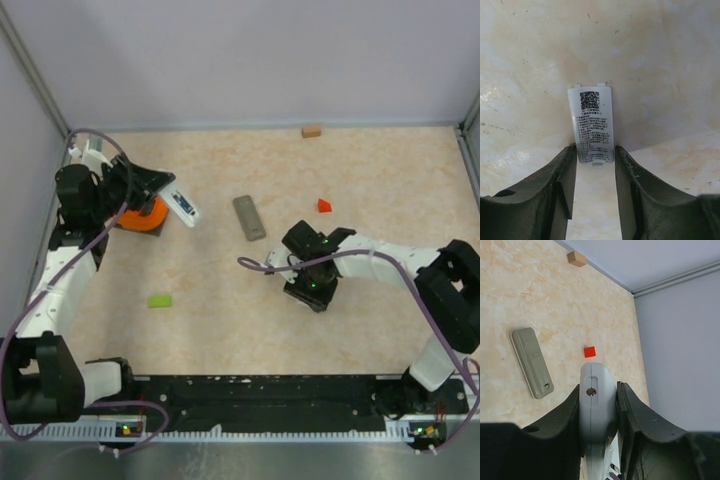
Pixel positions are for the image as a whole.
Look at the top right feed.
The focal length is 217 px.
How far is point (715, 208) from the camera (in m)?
0.03
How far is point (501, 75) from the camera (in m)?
0.12
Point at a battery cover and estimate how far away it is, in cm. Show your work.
Position in the image: (590, 115)
Opposite edges: (573, 125), (612, 123)
Size in pixels = √((612 − 573)² + (125 − 123)²) = 39 px
Physical size ≈ 2.4 cm
Depth = focal length × physical size / size in pixels = 217 × 2.4 / 39 = 13.4 cm
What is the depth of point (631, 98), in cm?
12.3
